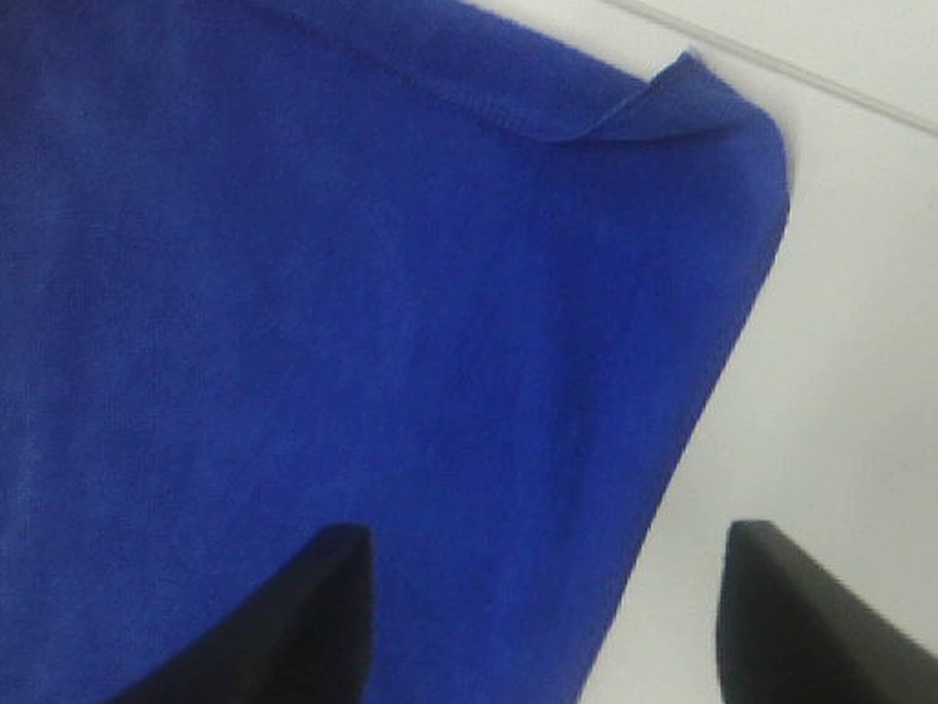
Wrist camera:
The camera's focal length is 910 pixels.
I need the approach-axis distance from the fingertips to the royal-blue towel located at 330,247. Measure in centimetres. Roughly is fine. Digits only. 17
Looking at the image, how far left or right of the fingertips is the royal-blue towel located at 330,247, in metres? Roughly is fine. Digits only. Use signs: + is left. 0.06
